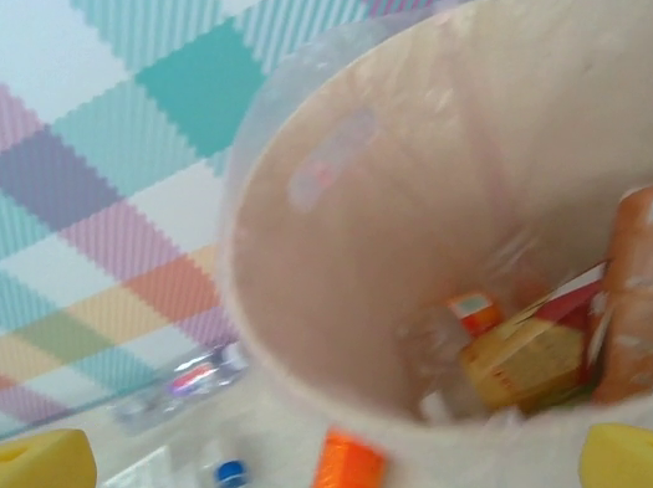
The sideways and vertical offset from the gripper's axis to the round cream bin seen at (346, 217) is 0.4 inches right and 2.0 inches down.
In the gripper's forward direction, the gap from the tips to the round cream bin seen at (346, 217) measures 10.3 inches.
